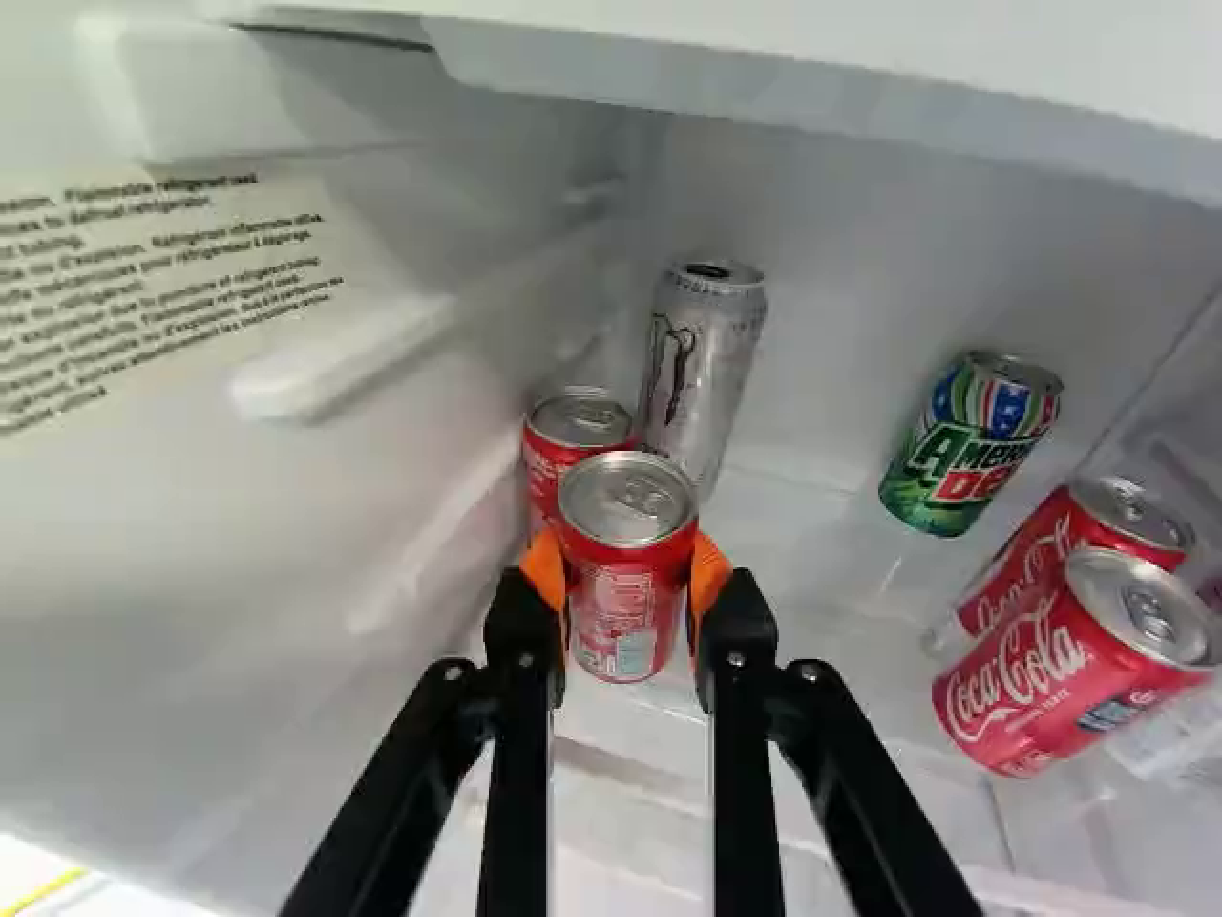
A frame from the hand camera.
Q: The green can located at (x=970, y=442) — real length? Measure in cm. Tell me briefly.
A: About 12.7 cm.
Q: Which one is more distant from the lens: the red can located at (x=629, y=553) or the tall silver can located at (x=707, y=354)? Tell me briefly.
A: The tall silver can is the farther one.
